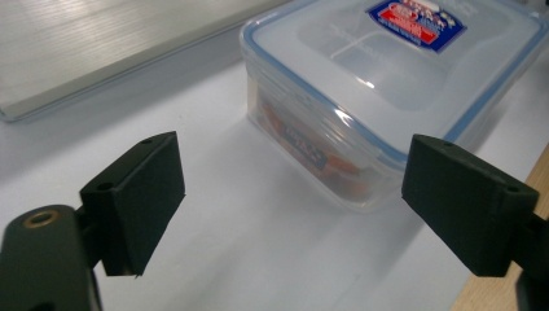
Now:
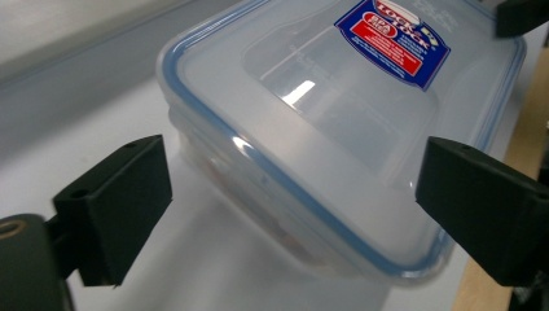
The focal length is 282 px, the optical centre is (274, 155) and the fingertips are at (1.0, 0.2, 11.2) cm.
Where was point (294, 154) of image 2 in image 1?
[329, 87]
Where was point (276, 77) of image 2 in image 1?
[319, 42]
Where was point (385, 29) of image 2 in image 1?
[407, 14]
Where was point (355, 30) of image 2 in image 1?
[382, 15]
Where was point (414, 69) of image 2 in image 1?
[430, 39]
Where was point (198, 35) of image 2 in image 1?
[268, 18]
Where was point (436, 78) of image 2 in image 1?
[451, 46]
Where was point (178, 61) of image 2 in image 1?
[253, 33]
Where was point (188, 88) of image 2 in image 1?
[258, 46]
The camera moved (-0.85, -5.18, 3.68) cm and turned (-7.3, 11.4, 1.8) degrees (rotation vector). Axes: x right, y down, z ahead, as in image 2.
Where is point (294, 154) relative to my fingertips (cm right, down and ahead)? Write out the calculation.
In image 1: (329, 87)
Lens distortion: small
With the camera's turn undone = (329, 87) rotated by (7.3, -11.4, -1.8) degrees = (270, 48)
Shift in y = 48 - 154 = -106 px
Pixels from centre = 48 - 155 = -107 px
Depth = (focal length * move down - pixels from centre * move ahead) / shift = (282 * (-5.18) - (-107) * 3.68) / (-106) = (-1460.76 - (-393.76)) / (-106) = -1067 / (-106) = 10.1 cm
Right of the camera = (x - centre x) * depth / focal length = (294 - 274) * 10.1 / 282 = 0.7 cm
Down from the camera = (y - centre y) * depth / focal length = (154 - 155) * 10.1 / 282 = 0.0 cm
From the fingertips = (right, down, depth) - fingertips = (0.7, 0.0, 10.1) - (1.0, 0.2, 11.2) = (-0.3, -0.2, -1.1) cm
Would closing now pinch that exact spot? yes
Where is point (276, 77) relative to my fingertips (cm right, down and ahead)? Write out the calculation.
In image 1: (319, 42)
Lens distortion: small
With the camera's turn undone = (319, 42) rotated by (7.3, -11.4, -1.8) degrees = (259, -1)
Shift in y = -1 - 77 = -78 px
Pixels from centre = -1 - 155 = -156 px
Depth = (focal length * move down - pixels from centre * move ahead) / shift = (282 * (-5.18) - (-156) * 3.68) / (-78) = (-1460.76 - (-574.08)) / (-78) = -886.68 / (-78) = 11.4 cm
Right of the camera = (x - centre x) * depth / focal length = (276 - 274) * 11.4 / 282 = 0.1 cm
Down from the camera = (y - centre y) * depth / focal length = (77 - 155) * 11.4 / 282 = -3.2 cm
From the fingertips = (right, down, depth) - fingertips = (0.1, -3.2, 11.4) - (1.0, 0.2, 11.2) = (-0.9, -3.4, 0.2) cm
Would closing now pinch that exact spot? no
